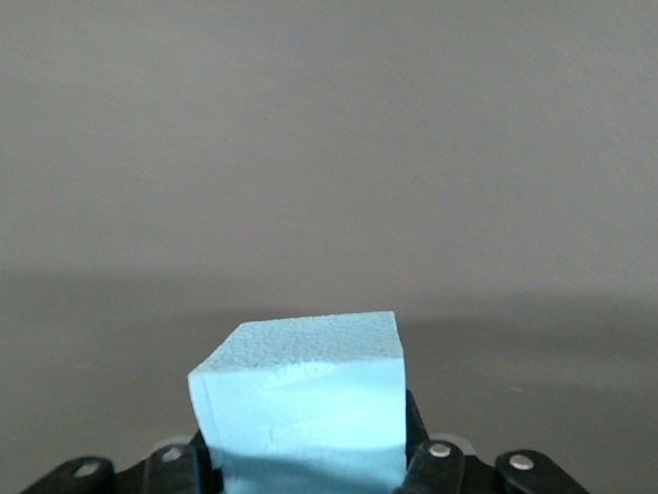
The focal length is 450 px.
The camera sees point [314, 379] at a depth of 13 centimeters.
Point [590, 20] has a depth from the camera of 22 centimeters.
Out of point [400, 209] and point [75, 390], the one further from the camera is point [75, 390].
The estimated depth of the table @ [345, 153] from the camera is 24 centimeters.
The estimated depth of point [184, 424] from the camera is 28 centimeters.
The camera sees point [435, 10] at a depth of 23 centimeters.
